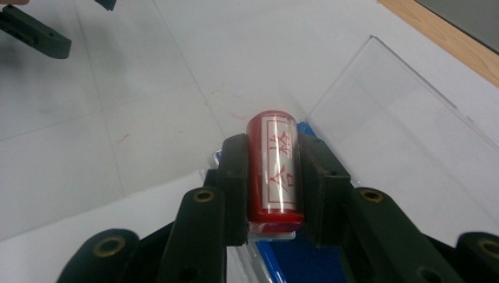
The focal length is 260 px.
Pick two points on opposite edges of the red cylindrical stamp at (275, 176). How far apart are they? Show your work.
Actual size ≈ 4.3 cm
Opposite edges: (274, 111), (276, 232)
Size in the image = √((276 - 274)² + (232 - 111)²) = 121 px
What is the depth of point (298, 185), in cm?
8.5
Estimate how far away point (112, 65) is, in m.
0.268
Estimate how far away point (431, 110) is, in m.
0.155
